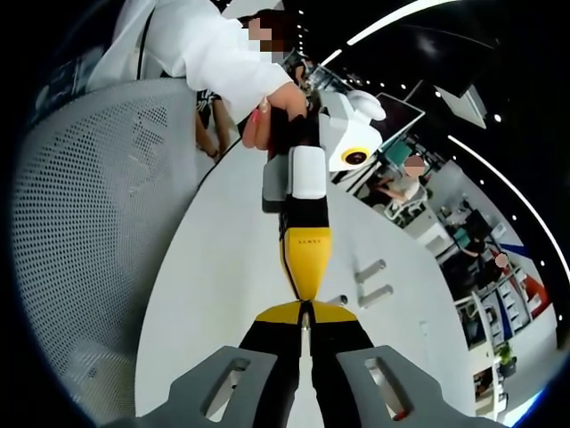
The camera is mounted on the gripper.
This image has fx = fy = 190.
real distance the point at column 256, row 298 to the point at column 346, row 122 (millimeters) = 207
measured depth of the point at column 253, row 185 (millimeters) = 353
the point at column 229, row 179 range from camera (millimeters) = 323
